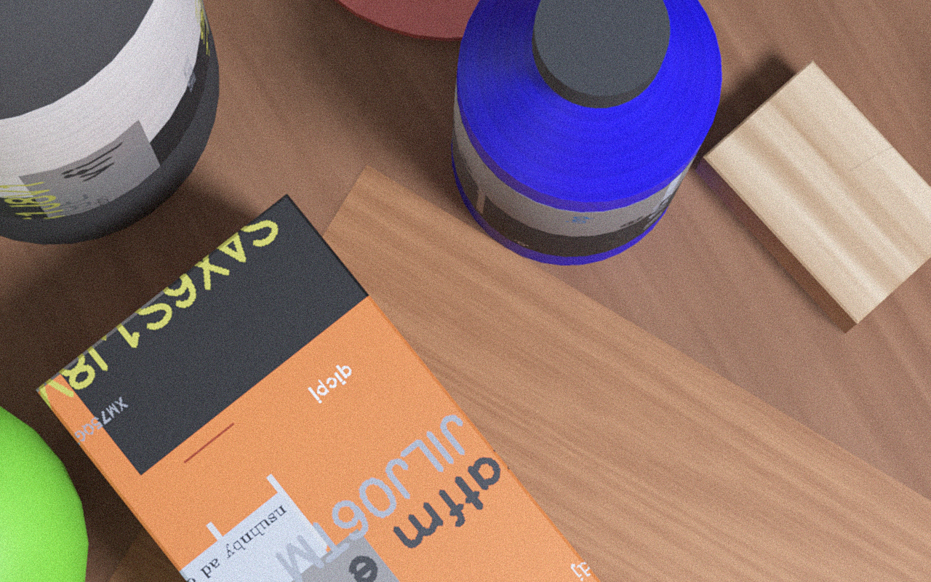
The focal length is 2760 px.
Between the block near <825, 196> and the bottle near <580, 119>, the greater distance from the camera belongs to the block.
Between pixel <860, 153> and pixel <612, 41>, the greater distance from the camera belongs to pixel <860, 153>.
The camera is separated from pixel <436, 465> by 66 centimeters.
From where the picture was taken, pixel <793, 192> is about 72 centimeters away.
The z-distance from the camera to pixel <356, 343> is 67 centimeters.
